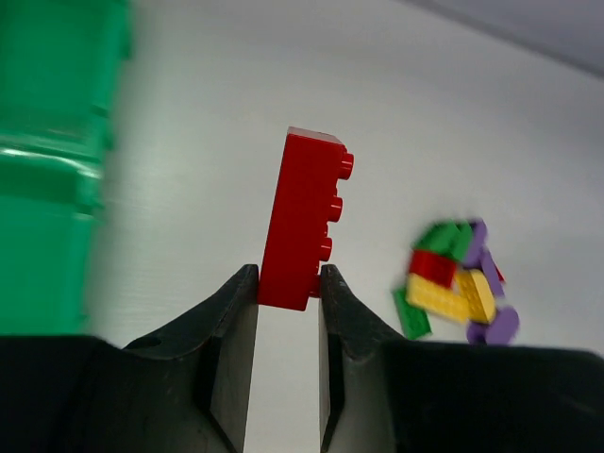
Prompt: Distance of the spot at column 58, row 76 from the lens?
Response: It's about 32.2 centimetres away.

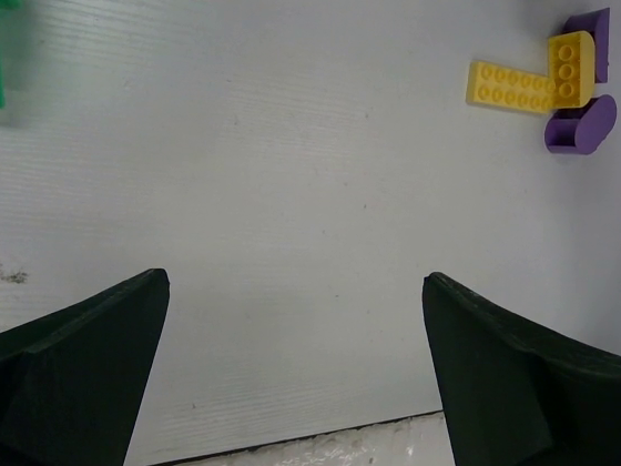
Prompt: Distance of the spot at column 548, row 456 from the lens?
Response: It's about 7.1 centimetres away.

